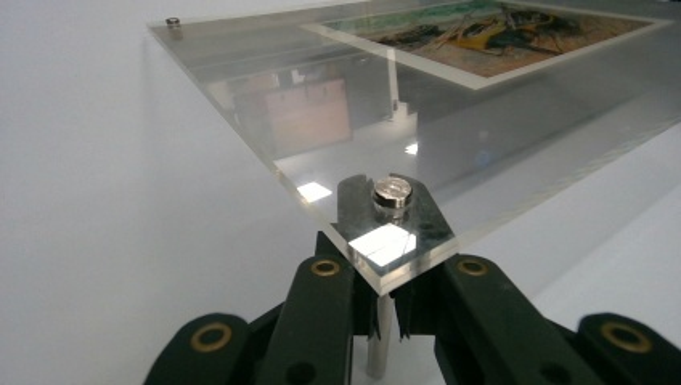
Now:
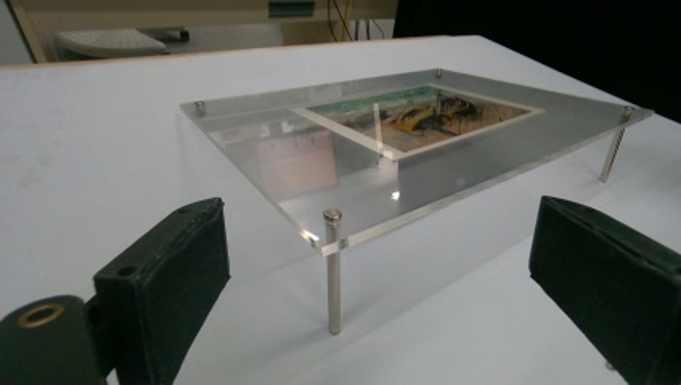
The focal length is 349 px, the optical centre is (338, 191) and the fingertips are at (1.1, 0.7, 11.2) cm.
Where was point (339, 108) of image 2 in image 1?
[369, 23]
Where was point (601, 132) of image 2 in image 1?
out of view
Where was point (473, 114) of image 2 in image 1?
[566, 28]
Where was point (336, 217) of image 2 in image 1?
[402, 198]
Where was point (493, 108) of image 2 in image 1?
[592, 20]
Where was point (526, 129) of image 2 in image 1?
[655, 45]
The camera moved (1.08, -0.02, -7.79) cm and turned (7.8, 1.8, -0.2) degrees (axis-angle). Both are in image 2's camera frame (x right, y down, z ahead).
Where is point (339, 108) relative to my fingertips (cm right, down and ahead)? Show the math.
Same point in image 1: (369, 23)
Lens distortion: small
Corrected for the turn = (369, 23) rotated by (-7.8, -1.8, 0.2) degrees = (357, 79)
Disparity in y = 79 - 108 = -29 px
Pixels from centre = 79 - 191 = -112 px
Depth = (focal length · move down - pixels from centre · move ahead) / disparity = (349 · (-0.02) - (-112) · (-7.79)) / (-29) = (-6.98 - 872.48) / (-29) = -879.46 / (-29) = 30.3 cm
Right of the camera = (x - centre x) · depth / focal length = (339 - 338) · 30.3 / 349 = 0.1 cm
Down from the camera = (y - centre y) · depth / focal length = (108 - 191) · 30.3 / 349 = -7.2 cm
Offset = (right, down, depth) - fingertips = (0.1, -7.2, 30.3) - (1.1, 0.7, 11.2) = (-1.0, -7.9, 19.1) cm
Would closing now pinch that exact spot? no
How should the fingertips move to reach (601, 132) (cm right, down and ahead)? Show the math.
Same point in image 1: out of view, so can't triangulate
Depth by eye ≈ 25.0 cm
Right of the camera ≈ 19.0 cm
Down from the camera ≈ -4.3 cm
Offset = (right, down, depth) - fingertips = (19.0, -4.3, 25.0) - (1.1, 0.7, 11.2) = (17.9, -5.0, 13.8) cm
Would closing now pinch that exact spot? no
